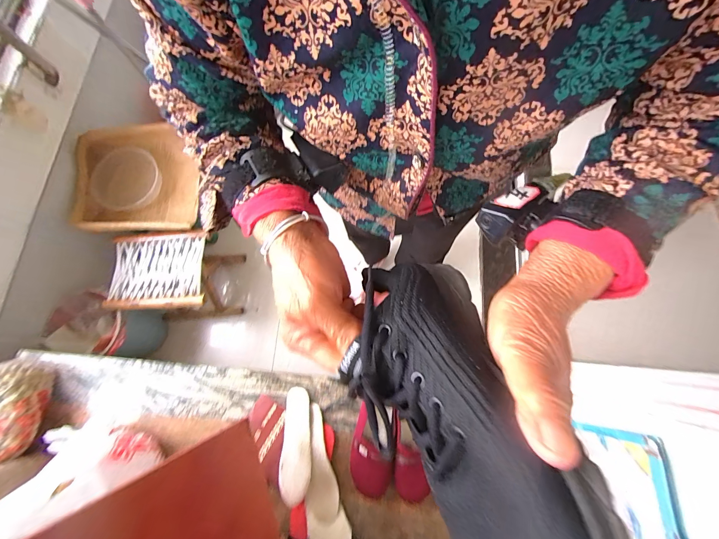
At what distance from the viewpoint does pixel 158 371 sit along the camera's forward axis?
0.748 m

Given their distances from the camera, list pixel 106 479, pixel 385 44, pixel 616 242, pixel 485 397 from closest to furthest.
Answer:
1. pixel 485 397
2. pixel 385 44
3. pixel 616 242
4. pixel 106 479

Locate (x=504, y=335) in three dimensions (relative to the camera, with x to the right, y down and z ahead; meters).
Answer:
(0.083, 0.038, 0.176)

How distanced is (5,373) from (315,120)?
3.125ft

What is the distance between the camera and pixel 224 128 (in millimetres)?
274

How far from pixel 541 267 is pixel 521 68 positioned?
12.0 cm

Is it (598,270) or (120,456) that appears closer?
(598,270)

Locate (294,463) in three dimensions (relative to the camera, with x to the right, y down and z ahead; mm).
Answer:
(-141, 421, 668)

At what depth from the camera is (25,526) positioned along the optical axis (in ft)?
1.552

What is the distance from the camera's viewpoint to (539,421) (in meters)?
0.132

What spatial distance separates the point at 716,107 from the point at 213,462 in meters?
0.678

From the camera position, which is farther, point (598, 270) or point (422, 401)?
point (598, 270)

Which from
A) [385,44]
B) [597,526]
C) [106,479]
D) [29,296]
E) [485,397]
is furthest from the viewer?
[29,296]

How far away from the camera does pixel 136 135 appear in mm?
1214

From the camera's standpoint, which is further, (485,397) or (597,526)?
(485,397)

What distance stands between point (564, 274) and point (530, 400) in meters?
0.097

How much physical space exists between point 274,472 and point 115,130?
4.235 feet

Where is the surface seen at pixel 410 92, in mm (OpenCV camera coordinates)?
(32, -111, 193)

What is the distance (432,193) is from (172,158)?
3.945 feet

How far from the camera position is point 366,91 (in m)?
0.202

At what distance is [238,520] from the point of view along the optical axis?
1.621ft

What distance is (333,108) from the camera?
0.725ft

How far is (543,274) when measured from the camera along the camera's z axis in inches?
7.86
